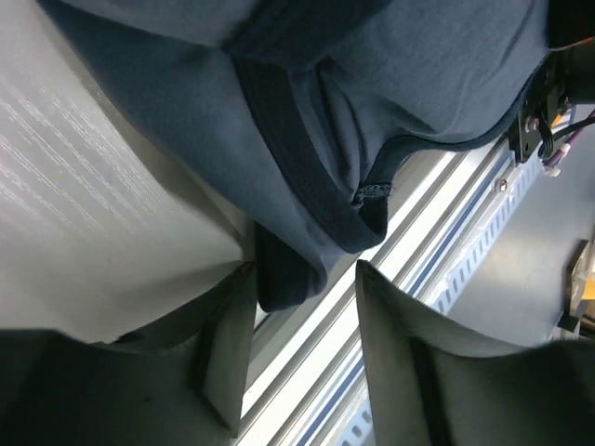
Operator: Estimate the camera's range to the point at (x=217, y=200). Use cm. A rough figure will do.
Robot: About 13 centimeters
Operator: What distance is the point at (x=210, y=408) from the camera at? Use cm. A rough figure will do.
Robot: About 8 centimeters
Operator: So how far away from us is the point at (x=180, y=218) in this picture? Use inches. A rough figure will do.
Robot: About 5 inches
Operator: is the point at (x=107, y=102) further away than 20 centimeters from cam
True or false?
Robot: False
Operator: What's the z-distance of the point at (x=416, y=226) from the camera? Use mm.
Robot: About 234 millimeters
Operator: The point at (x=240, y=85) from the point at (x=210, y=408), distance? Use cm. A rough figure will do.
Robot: About 9 centimeters
